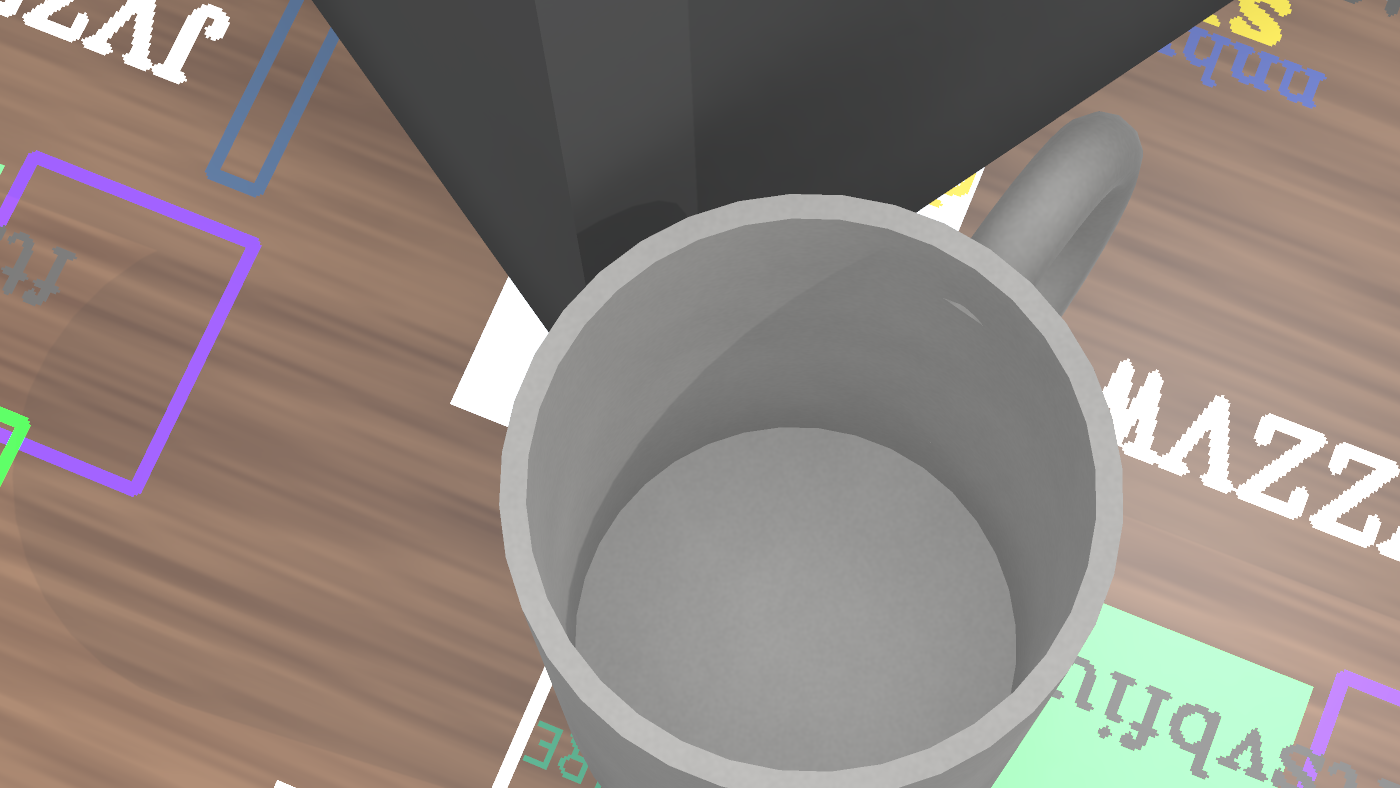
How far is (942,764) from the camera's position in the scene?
287 millimetres

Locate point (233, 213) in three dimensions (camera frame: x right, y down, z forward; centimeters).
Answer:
(-7.1, -2.8, 40.7)

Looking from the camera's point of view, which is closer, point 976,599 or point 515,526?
point 515,526

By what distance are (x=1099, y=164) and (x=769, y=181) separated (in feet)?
0.15

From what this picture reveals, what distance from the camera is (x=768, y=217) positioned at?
305 millimetres

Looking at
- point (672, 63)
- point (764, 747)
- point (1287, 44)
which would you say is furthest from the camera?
point (1287, 44)

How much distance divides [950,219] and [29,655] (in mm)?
151

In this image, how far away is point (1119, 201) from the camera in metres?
0.35

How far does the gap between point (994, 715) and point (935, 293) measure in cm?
5.5

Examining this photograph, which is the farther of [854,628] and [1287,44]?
[1287,44]

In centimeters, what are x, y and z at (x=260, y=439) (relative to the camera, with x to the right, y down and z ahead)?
(-6.5, 0.7, 39.7)

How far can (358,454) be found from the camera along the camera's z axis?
396 millimetres

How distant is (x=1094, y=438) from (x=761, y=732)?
0.325 ft

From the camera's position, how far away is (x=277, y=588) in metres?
0.39

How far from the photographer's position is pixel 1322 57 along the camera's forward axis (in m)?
0.41

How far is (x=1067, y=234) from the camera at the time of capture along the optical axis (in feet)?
1.05

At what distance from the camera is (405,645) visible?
1.271 ft

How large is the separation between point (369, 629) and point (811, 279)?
0.10 m

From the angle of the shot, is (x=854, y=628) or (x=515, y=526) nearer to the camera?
(x=515, y=526)

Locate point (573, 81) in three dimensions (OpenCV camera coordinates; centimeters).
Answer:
(-1.3, -3.3, 27.7)

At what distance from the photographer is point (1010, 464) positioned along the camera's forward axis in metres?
0.35

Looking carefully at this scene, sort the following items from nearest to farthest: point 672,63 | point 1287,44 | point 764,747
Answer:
point 672,63, point 764,747, point 1287,44

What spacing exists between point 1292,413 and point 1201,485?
1.8cm
